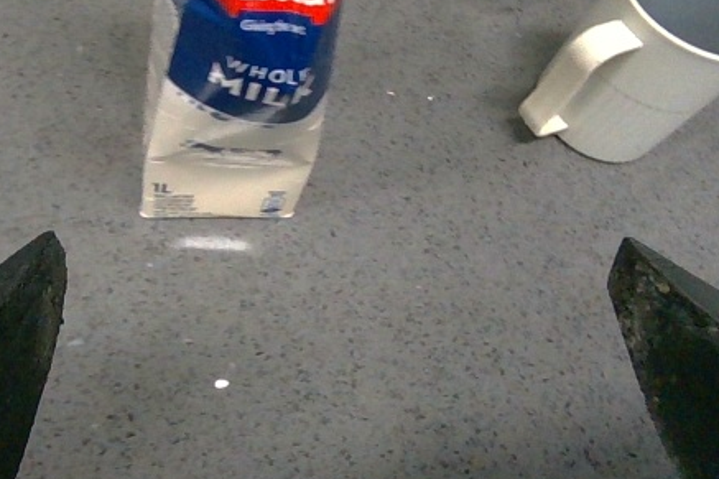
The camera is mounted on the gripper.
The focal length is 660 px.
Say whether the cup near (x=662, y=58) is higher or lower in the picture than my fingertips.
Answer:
The cup near (x=662, y=58) is higher in the picture.
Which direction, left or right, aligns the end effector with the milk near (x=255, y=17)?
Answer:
Left, I think.
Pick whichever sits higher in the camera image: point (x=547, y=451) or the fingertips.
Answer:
The fingertips are higher in the camera image.
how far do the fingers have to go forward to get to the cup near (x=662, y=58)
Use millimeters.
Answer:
209 mm along the approach axis.
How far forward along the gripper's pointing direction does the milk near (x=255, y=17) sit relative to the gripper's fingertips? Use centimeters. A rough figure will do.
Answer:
About 10 cm along the axis.
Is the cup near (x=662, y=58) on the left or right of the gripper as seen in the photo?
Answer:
Right!
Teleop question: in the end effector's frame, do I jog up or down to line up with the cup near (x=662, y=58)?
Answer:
Move the gripper down.
